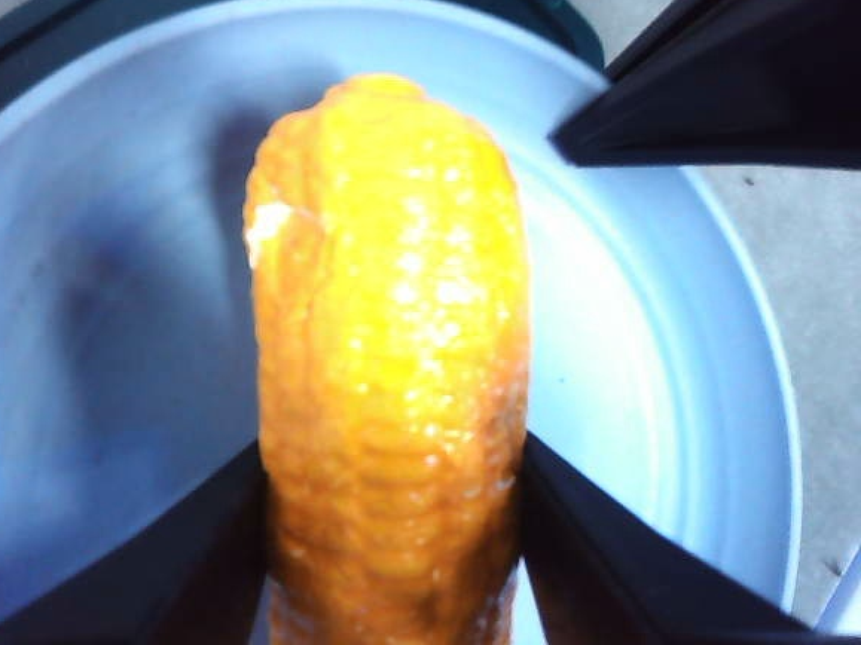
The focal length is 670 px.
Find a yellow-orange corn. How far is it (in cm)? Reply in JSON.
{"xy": [388, 379], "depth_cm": 9.0}
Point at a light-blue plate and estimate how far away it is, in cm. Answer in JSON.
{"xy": [45, 349], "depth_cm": 13.1}
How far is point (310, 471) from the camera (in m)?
0.094
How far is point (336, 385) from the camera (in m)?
0.092
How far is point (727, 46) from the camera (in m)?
0.125
